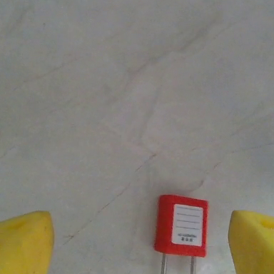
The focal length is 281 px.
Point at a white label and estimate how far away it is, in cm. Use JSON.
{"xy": [187, 223], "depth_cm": 22.7}
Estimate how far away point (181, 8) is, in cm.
32.2
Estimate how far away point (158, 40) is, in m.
0.295
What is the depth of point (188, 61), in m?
0.303
